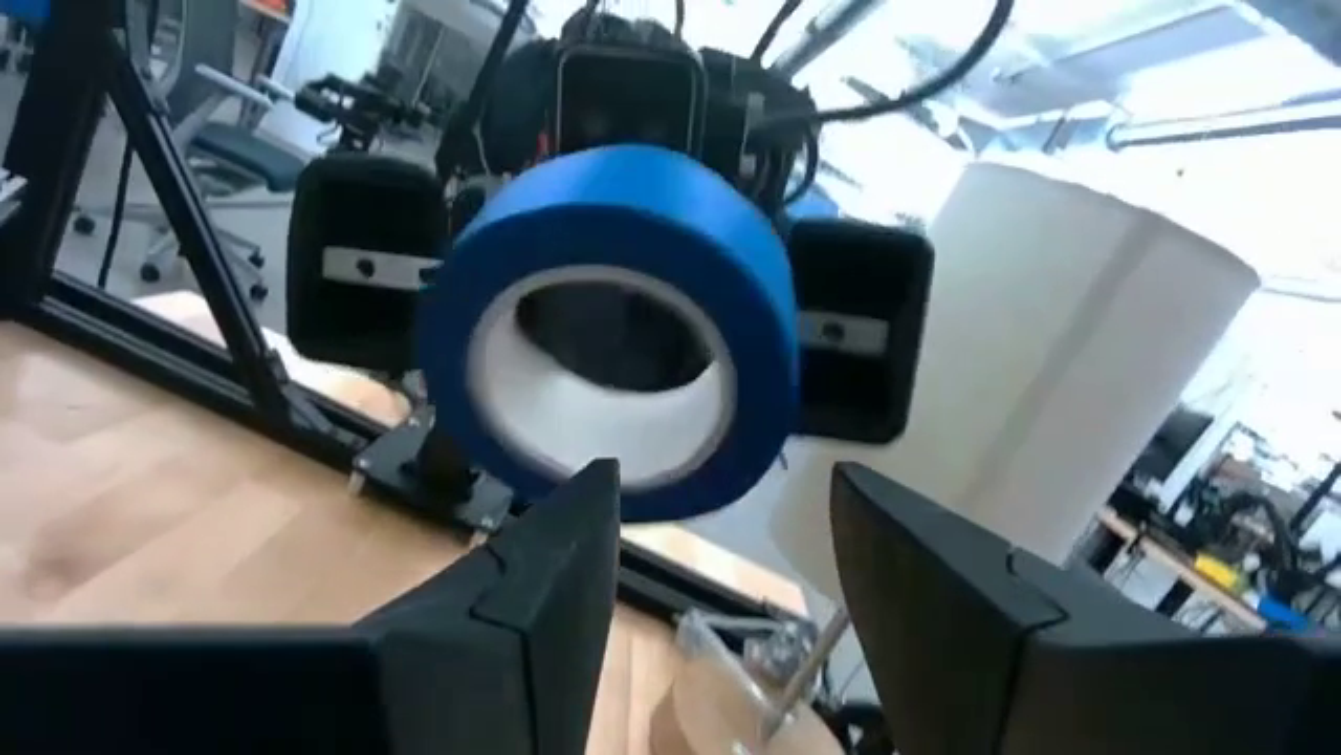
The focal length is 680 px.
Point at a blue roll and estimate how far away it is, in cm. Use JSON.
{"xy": [621, 217], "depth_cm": 9.7}
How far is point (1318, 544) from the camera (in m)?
2.990
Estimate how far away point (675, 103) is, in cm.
20.6
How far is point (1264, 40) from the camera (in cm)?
283.1
